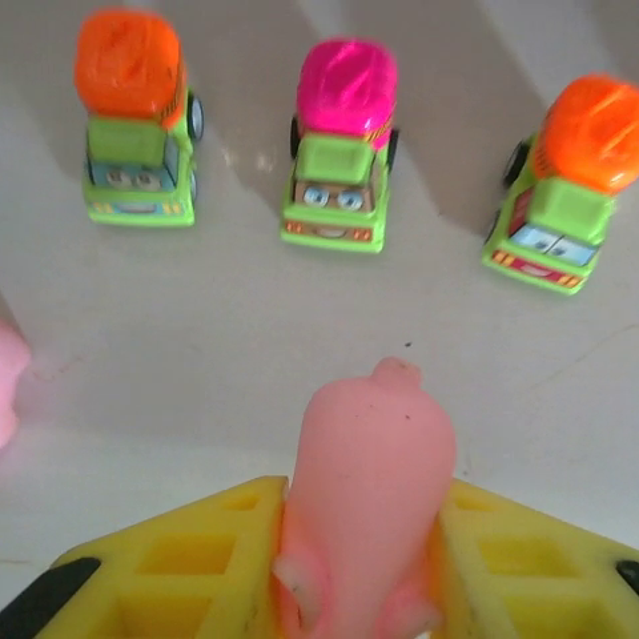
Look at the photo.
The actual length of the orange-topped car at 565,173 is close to 55 millimetres.
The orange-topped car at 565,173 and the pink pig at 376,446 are 90 millimetres apart.
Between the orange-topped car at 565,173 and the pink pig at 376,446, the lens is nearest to the pink pig.
